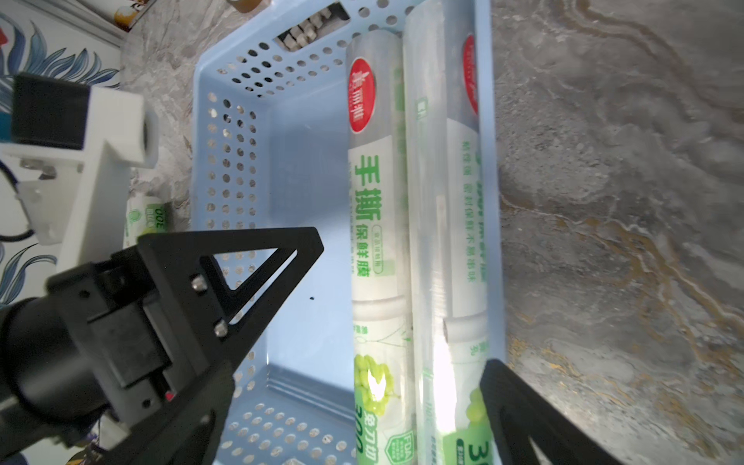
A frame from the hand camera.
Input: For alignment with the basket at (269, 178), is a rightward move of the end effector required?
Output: no
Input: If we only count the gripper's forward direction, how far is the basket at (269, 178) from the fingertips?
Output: It's 238 mm.
